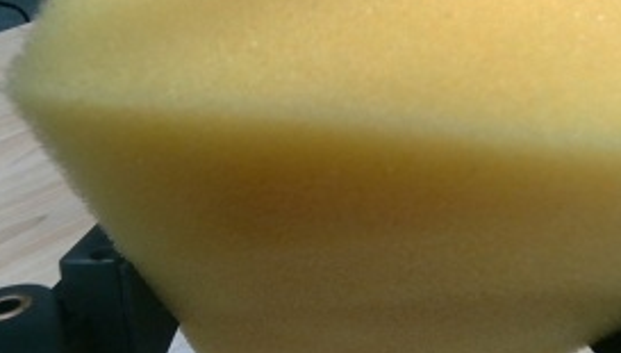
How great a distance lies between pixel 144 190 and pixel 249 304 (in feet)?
0.092

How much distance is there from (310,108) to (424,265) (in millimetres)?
25

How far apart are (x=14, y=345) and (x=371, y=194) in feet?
0.156

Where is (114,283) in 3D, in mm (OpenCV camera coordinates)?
(-27, 14, 68)

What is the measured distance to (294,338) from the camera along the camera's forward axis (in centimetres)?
7.5

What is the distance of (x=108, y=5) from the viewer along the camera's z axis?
3.5 cm

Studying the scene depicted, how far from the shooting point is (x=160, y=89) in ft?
0.108

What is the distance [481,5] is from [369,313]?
0.135 ft

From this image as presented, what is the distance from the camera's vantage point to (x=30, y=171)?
0.932 feet

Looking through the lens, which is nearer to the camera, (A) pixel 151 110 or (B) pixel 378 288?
(A) pixel 151 110

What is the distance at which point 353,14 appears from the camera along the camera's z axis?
0.116ft

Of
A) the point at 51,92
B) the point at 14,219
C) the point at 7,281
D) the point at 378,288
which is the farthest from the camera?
the point at 14,219

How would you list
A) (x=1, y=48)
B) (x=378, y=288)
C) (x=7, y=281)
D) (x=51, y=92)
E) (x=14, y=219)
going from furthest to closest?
(x=1, y=48)
(x=14, y=219)
(x=7, y=281)
(x=378, y=288)
(x=51, y=92)

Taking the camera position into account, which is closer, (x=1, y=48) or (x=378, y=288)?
(x=378, y=288)

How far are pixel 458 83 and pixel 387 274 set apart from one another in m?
0.026

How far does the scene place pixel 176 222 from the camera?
47 millimetres

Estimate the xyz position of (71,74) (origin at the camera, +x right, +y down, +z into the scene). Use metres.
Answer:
(-0.016, -0.007, 0.033)

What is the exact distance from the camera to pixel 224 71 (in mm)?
33

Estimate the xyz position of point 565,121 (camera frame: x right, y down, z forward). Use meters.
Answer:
(0.017, -0.004, 0.033)

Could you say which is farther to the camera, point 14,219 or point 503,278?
point 14,219

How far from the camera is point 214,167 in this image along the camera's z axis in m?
0.038

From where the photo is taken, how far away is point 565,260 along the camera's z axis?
4.8 centimetres
